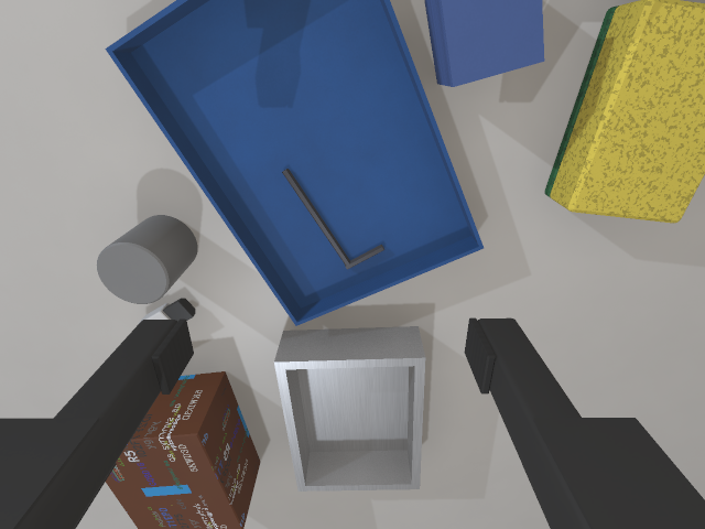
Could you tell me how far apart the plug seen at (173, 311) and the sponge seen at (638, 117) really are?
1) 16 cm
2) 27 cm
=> 2) 27 cm
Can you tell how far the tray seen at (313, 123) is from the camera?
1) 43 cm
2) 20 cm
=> 2) 20 cm
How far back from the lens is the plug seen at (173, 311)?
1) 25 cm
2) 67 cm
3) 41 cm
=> 1) 25 cm
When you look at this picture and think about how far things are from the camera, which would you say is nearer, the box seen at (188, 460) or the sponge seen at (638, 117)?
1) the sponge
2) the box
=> 1) the sponge
